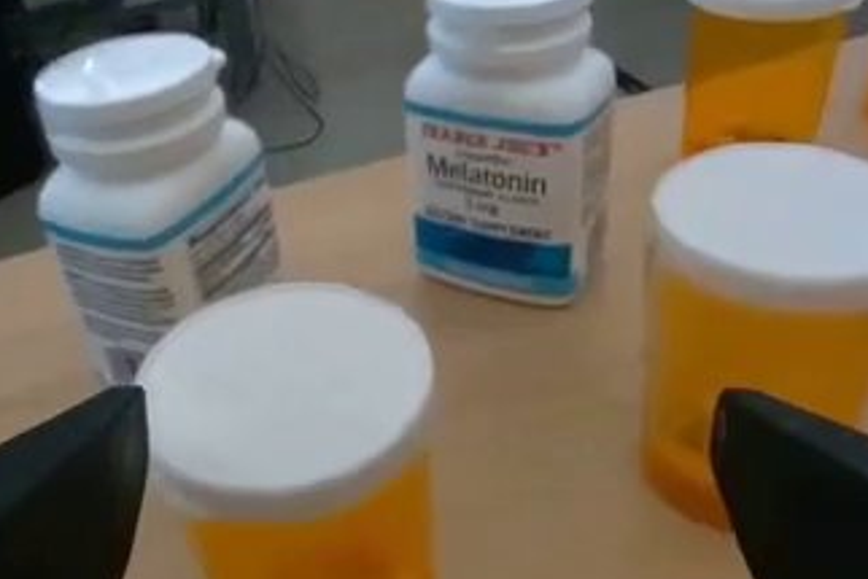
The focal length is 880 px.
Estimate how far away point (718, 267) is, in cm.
13.9
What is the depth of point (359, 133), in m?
2.310
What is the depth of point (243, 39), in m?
2.612
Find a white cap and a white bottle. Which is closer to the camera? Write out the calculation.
White cap: at (289, 378), depth ~ 12.9 cm
White bottle: at (510, 87), depth ~ 20.6 cm
Depths: 12.9 < 20.6
Closer: white cap
